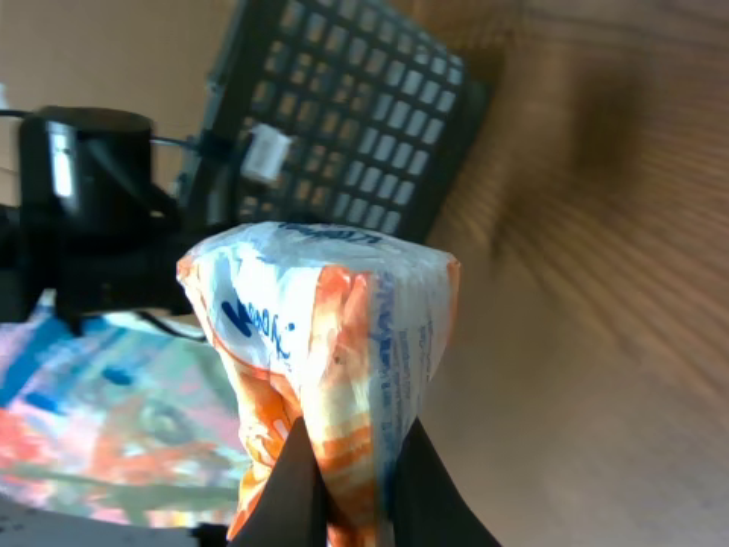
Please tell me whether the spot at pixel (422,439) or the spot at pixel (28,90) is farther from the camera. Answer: spot at pixel (28,90)
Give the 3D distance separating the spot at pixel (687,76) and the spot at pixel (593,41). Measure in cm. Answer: 11.6
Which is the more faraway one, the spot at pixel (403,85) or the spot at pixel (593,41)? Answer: spot at pixel (403,85)
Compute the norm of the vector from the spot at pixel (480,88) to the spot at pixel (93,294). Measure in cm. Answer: 43.5
